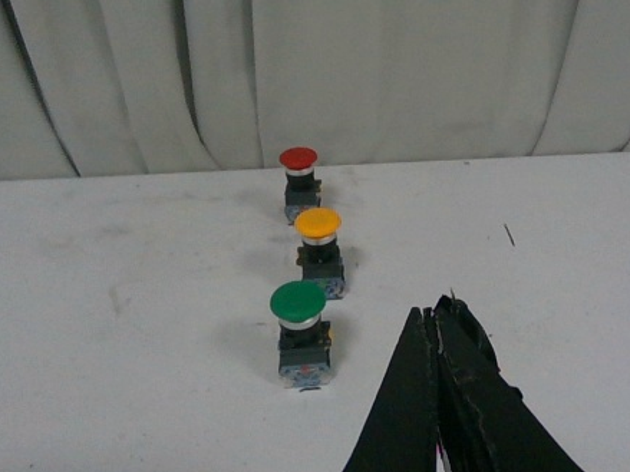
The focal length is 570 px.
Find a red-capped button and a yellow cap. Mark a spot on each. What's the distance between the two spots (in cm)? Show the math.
Red-capped button: pixel (296, 158), depth ≈ 57.0 cm
Yellow cap: pixel (319, 223), depth ≈ 46.7 cm
Offset across the image ≈ 6.6 cm
Depth offset = 57.0 - 46.7 = 10.3 cm
Straight-line distance = √(offset across the image² + depth offset²) = √(6.6² + 10.3²) = 12.2 cm
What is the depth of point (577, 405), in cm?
39.9
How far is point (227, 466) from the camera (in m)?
0.365
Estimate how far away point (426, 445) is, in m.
0.068
